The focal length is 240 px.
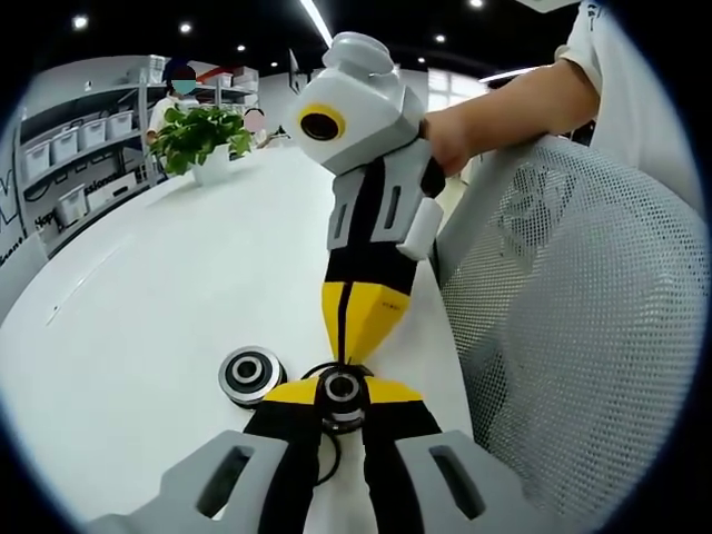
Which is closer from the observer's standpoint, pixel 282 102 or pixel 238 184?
pixel 238 184

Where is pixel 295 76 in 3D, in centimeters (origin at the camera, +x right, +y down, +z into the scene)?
(-47.1, -164.2, 143.9)

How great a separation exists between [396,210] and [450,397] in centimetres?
12.3

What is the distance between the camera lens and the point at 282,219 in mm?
360

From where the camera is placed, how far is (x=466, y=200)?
245 mm

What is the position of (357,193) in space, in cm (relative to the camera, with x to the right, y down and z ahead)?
(0.4, -5.2, 15.2)

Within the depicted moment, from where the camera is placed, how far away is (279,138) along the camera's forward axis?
5.609 ft

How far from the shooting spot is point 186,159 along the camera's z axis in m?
0.552

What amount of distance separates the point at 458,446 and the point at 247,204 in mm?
493

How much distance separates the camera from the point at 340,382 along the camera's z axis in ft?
0.419

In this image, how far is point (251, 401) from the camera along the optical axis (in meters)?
0.111

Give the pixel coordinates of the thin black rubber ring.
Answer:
[328,455]

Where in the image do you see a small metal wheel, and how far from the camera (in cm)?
(343, 392), 12.3 cm

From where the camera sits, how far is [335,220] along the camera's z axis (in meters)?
0.163

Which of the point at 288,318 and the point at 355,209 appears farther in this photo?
the point at 288,318

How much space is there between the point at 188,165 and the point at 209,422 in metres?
0.787

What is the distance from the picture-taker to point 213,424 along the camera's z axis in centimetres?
10.6

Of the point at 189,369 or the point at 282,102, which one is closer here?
the point at 189,369

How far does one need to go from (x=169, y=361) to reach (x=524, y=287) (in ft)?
0.972
